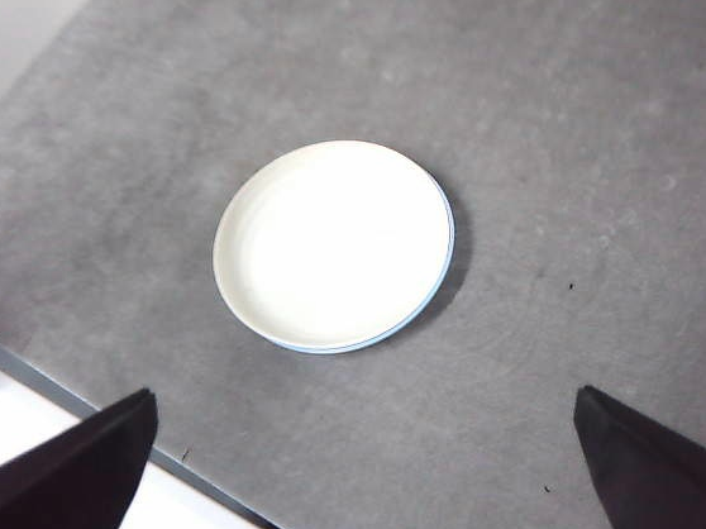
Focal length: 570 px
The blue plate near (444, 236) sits 46.4 cm from the camera.
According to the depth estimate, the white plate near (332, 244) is 50.1 cm from the camera.
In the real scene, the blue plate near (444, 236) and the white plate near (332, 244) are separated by 10.1 cm, point to point.
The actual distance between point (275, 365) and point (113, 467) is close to 37.2 cm.
